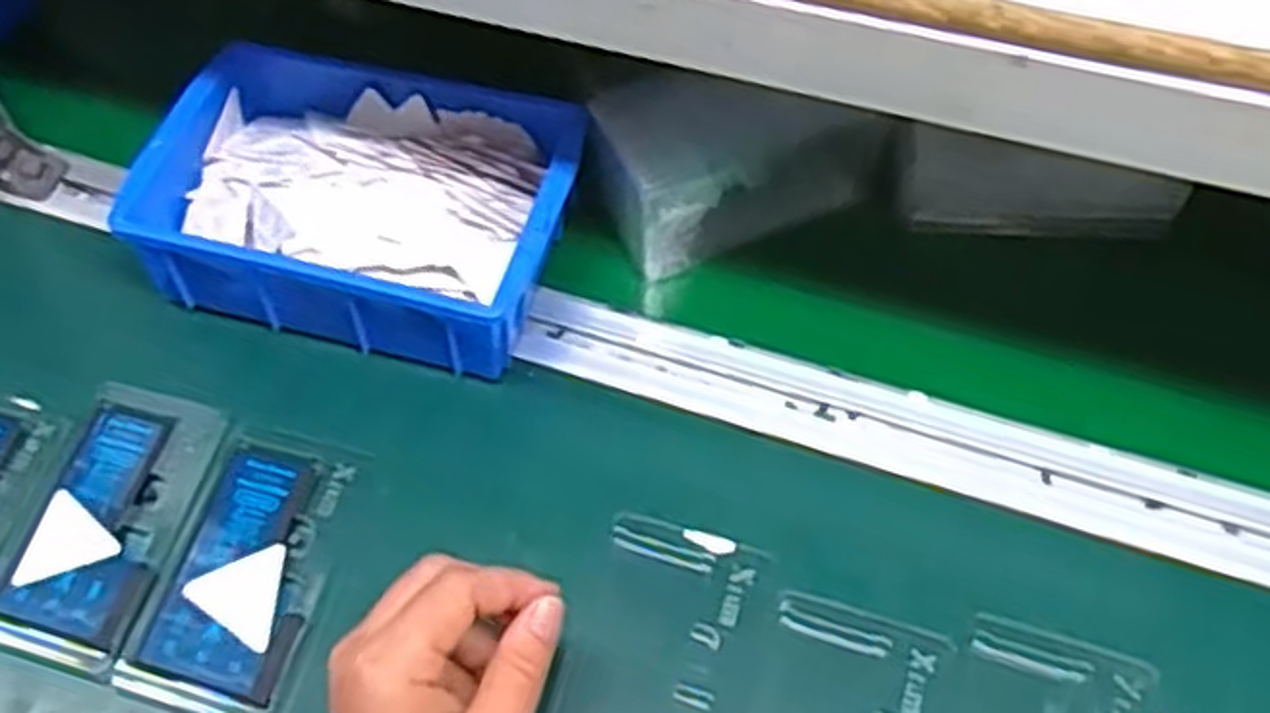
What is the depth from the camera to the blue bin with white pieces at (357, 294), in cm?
60.0
